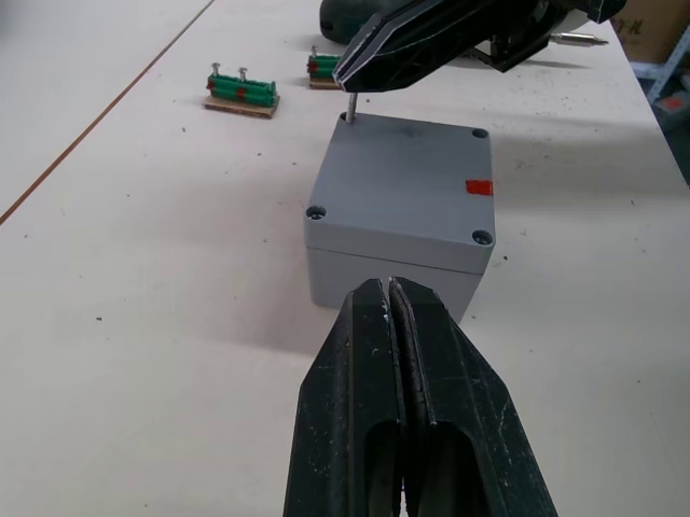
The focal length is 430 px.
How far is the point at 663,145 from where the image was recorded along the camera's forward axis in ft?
0.947

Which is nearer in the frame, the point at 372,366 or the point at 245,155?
the point at 372,366

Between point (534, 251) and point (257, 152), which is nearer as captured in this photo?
point (534, 251)

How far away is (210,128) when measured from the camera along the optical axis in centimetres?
27.7

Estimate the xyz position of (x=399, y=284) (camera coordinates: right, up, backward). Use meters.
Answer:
(0.010, -0.006, -0.082)

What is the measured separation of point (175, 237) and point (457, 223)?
0.144 metres

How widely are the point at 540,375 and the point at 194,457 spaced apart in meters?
0.142

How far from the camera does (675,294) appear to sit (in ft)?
0.678

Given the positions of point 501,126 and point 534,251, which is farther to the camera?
point 501,126

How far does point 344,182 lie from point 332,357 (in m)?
0.102

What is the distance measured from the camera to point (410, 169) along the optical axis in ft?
0.557

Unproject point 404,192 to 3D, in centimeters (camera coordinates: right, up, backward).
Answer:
(2.2, 2.4, -16.1)

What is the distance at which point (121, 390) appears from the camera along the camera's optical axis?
16.8cm

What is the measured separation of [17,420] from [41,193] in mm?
131

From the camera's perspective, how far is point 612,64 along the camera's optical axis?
1.184 feet

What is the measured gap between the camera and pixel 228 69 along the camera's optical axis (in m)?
0.325

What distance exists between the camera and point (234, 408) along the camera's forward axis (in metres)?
0.165

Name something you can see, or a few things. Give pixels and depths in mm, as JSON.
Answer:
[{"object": "lid", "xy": [415, 171], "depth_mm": 169}, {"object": "screw", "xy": [353, 105], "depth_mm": 182}]
